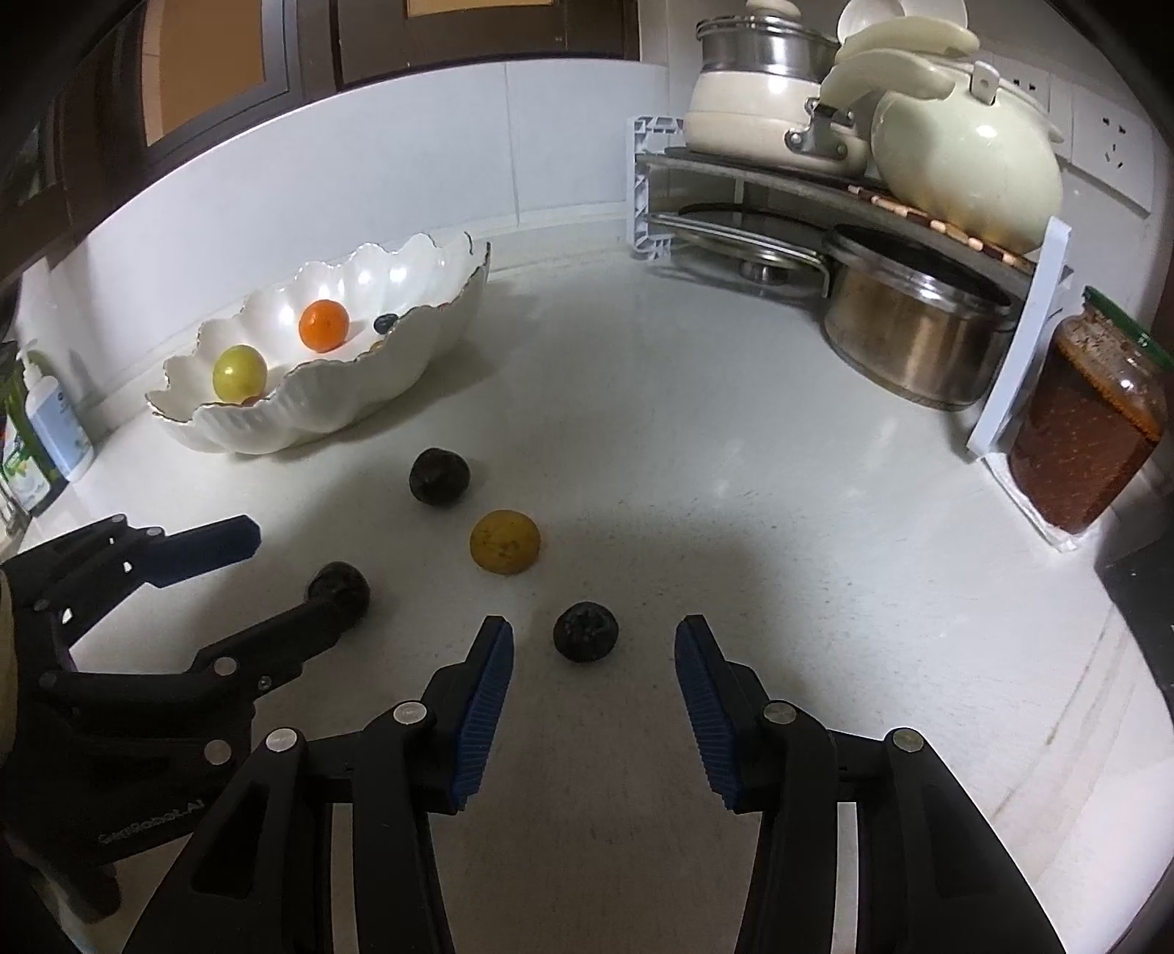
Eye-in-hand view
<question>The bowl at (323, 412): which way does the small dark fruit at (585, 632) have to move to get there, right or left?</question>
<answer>Left.</answer>
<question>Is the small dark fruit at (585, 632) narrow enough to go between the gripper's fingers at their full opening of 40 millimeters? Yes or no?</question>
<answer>Yes.</answer>
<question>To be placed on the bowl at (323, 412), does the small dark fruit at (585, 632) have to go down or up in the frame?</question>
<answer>Up.</answer>
